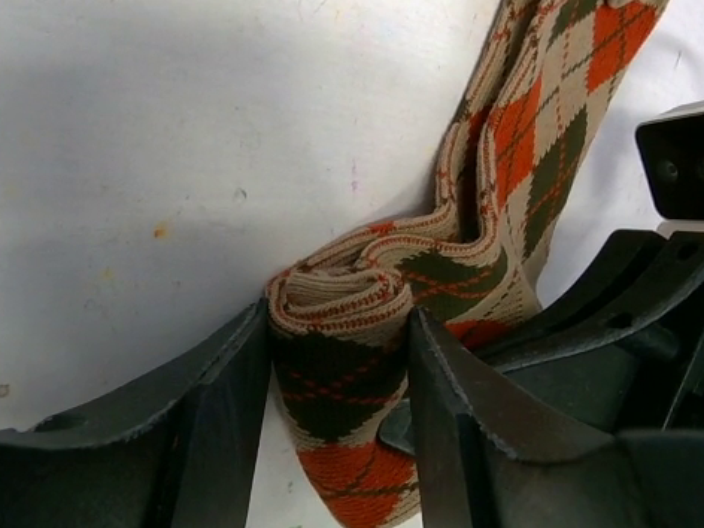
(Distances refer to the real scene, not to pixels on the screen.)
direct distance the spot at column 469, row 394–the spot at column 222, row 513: 5 centimetres
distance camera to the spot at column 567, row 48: 20 centimetres
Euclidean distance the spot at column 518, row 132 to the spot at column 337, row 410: 11 centimetres
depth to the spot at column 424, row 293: 17 centimetres
